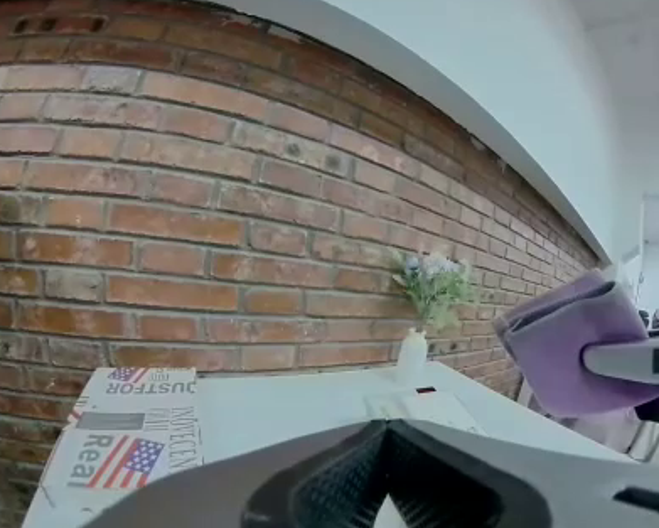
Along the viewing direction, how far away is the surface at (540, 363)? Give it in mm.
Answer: Around 170 mm.
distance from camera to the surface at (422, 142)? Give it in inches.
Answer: Its depth is about 24.0 in.
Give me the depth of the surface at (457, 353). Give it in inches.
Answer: Its depth is about 29.2 in.
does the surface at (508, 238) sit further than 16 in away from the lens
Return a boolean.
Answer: True
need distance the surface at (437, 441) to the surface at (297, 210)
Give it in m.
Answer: It's about 0.474 m.
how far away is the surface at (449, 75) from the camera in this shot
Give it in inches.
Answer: Estimated at 17.7 in.
